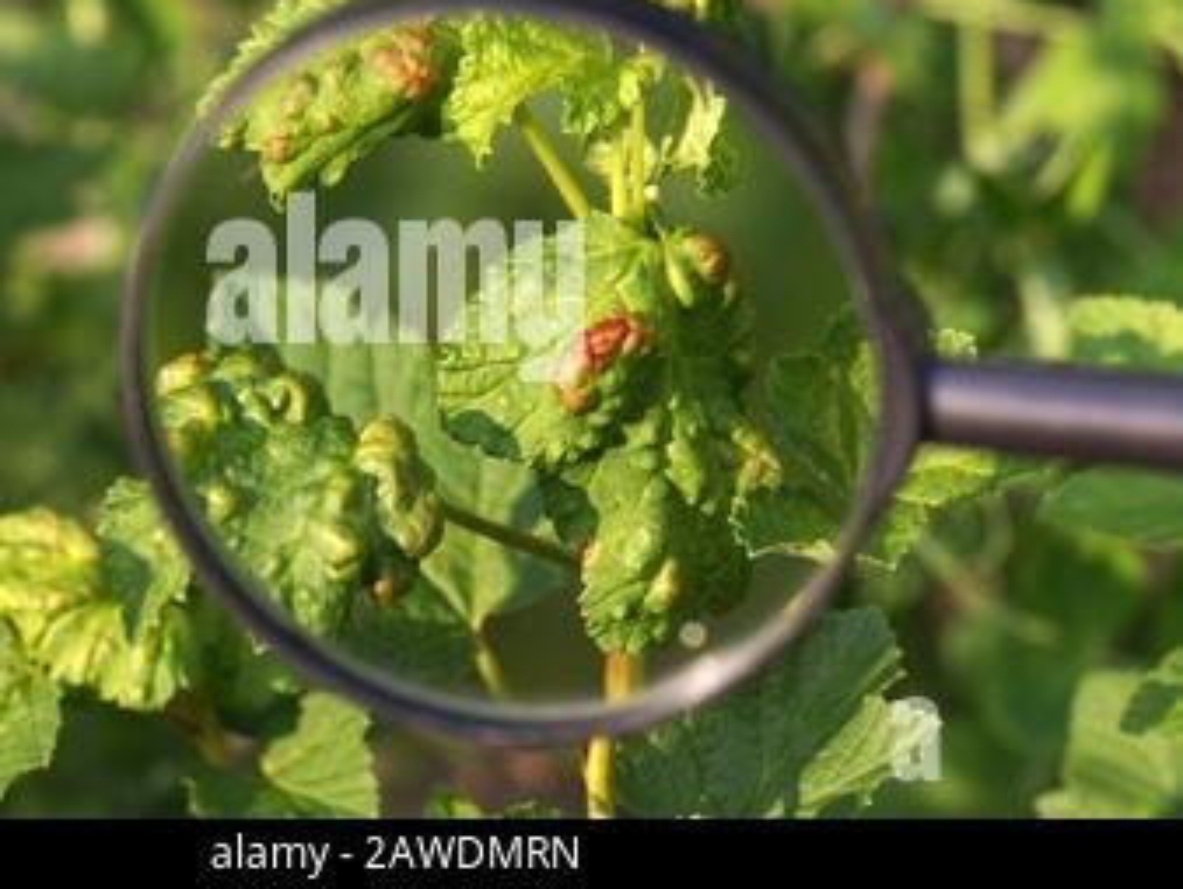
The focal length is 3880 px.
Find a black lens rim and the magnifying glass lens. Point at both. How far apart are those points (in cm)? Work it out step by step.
Black lens rim: at (771, 131), depth ≈ 43.4 cm
Magnifying glass lens: at (509, 362), depth ≈ 48.8 cm
Gap across the image ≈ 3.8 cm
Depth gap = 48.8 − 43.4 = 5.4 cm
Straight-line distance = √(gap across the image² + depth gap²) = √(3.8² + 5.4²) = 6.6 cm
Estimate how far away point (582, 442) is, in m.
0.485
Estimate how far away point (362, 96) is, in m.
0.480
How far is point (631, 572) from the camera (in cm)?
48.6
